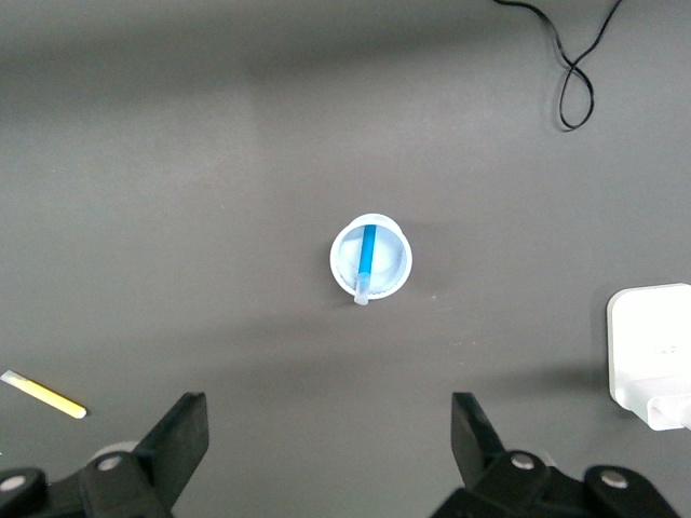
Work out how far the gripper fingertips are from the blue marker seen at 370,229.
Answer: The fingertips are 34.0 cm from the blue marker seen at 370,229.
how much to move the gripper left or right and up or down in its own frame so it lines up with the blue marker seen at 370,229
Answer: To center the blue marker seen at 370,229 on the tool axis, the gripper moves 4.0 cm to the right and 5.8 cm up.
